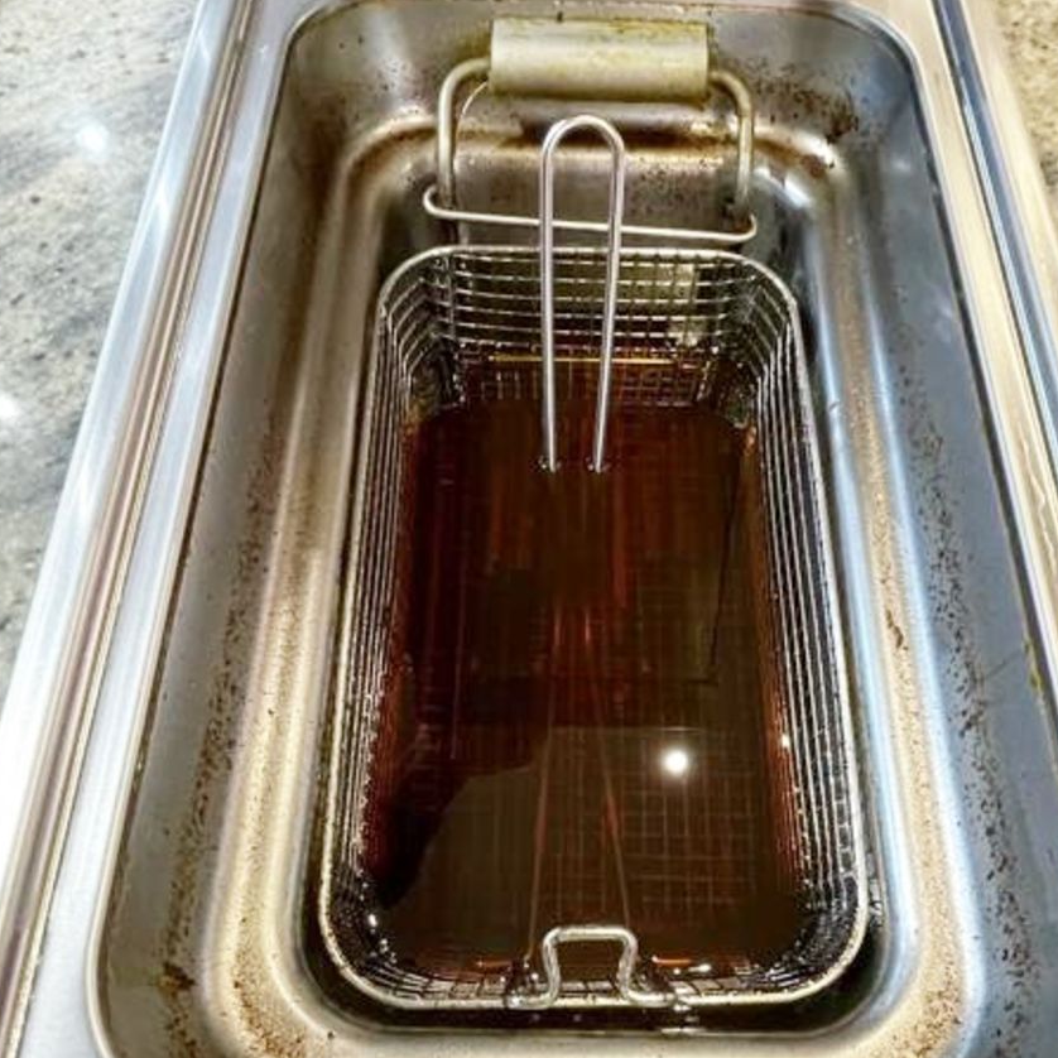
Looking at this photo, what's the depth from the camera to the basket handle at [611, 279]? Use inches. 13.8 in
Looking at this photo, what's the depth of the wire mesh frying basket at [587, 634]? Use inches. 14.5 in
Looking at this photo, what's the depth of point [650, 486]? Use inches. 15.5 in
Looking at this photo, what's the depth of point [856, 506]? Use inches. 13.8 in
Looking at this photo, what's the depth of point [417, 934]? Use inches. 12.6 in
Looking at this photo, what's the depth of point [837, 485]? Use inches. 14.0 in
